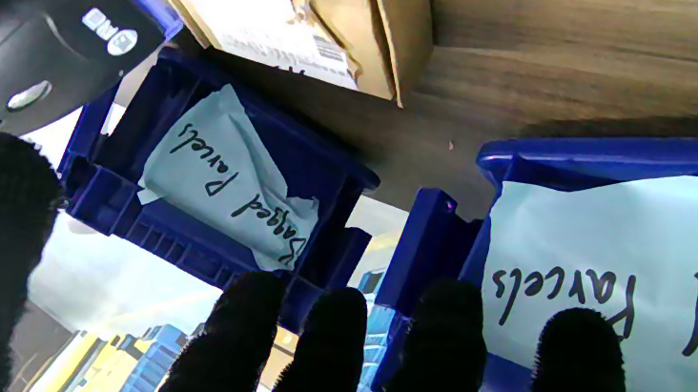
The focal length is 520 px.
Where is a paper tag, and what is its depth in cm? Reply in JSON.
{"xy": [211, 170], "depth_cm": 37.2}
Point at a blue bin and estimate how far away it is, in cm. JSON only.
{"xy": [325, 175], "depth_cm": 39.1}
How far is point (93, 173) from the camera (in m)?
0.357
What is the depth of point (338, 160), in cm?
38.4
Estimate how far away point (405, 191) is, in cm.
43.4
